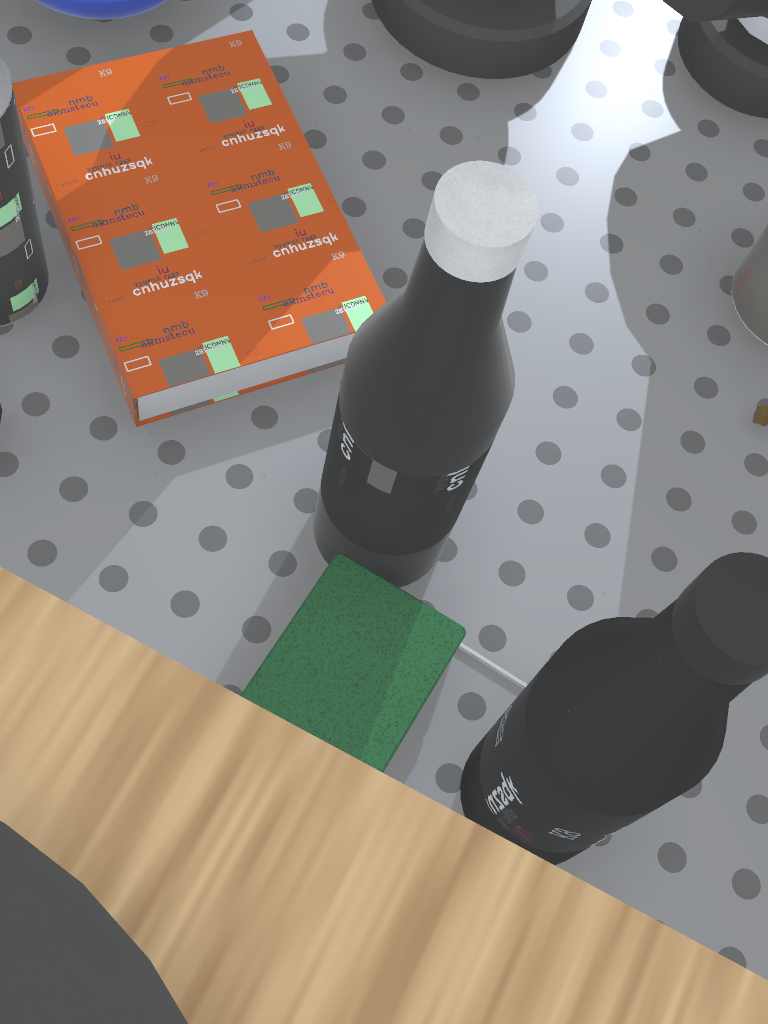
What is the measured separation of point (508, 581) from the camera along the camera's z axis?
558mm

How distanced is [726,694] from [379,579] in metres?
0.214

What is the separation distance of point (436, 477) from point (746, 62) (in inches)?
14.10

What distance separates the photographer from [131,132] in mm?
598

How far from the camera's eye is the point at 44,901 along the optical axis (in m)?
0.184

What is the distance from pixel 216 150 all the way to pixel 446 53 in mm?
146

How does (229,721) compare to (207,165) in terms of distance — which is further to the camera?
(207,165)

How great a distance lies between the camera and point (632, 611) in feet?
1.837

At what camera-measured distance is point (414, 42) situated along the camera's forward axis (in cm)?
66.5

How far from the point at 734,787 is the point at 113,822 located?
1.272 ft

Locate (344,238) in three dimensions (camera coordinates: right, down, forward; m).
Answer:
(-0.019, -0.129, 0.589)

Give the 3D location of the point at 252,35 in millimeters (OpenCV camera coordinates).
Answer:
(-67, -242, 632)

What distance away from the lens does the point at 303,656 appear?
503 millimetres

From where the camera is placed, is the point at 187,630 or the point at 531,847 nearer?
the point at 531,847

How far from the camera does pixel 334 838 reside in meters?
0.208

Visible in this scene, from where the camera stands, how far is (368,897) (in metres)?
0.204

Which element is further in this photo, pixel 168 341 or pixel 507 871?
pixel 168 341
